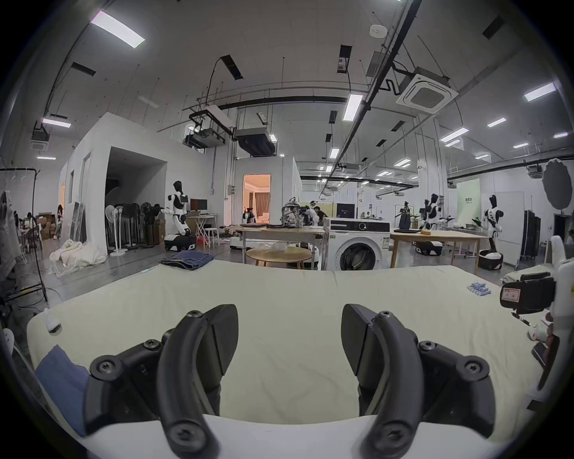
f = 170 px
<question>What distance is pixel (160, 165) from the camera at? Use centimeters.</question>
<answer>roughly 394.0 centimeters</answer>
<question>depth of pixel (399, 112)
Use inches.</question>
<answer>roughly 188.4 inches</answer>
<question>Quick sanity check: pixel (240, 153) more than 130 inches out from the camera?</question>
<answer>yes</answer>
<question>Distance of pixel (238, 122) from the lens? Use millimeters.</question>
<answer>roughly 5562 millimeters</answer>
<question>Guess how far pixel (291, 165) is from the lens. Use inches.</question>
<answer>roughly 252.3 inches</answer>
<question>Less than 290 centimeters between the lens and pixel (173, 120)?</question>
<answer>no</answer>
